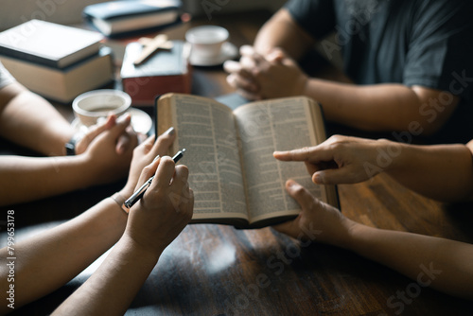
How far is the saucer at (136, 122) away from the coffee cup at (100, 105)? Roughly is fine.
~7 cm.
distance camera the pen at (148, 184)
Roughly is fine.
~89 cm.
Find the real distance, not the image one, between the brown leather book at (155, 73) and the open book at (243, 156). Roughly is fine.
~31 cm.
